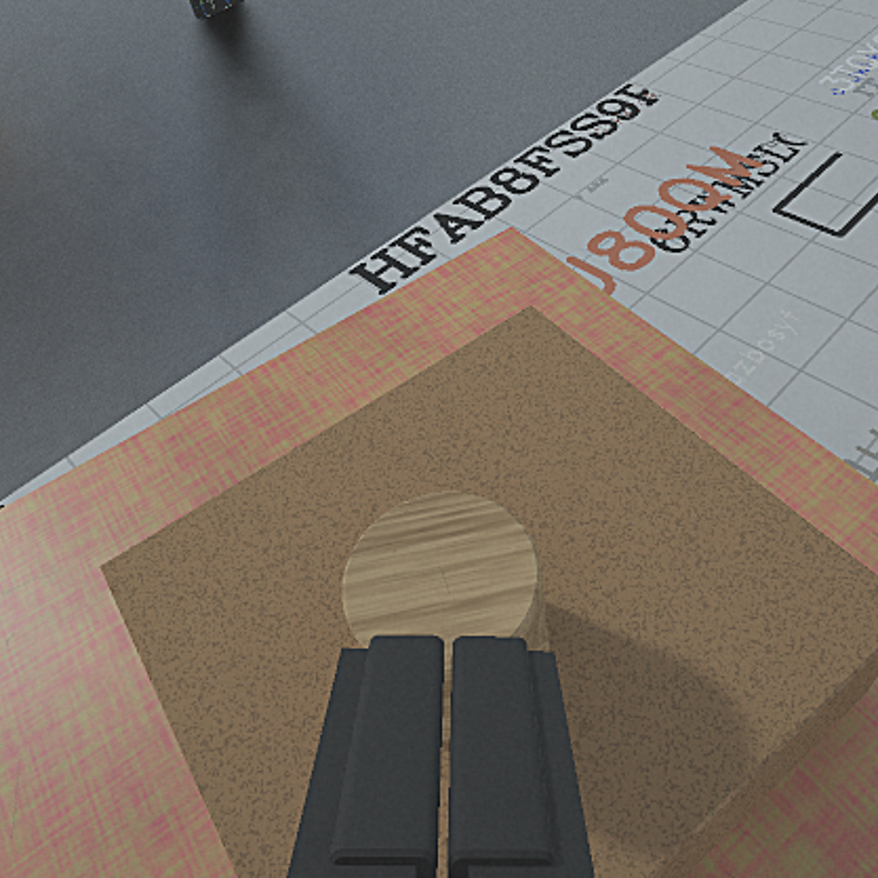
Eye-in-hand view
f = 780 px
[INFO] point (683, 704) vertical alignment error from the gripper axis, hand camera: 0.05 m down
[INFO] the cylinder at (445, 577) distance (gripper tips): 0.05 m
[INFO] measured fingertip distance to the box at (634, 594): 0.09 m
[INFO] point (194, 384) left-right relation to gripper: left
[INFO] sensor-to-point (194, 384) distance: 0.34 m
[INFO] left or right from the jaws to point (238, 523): left
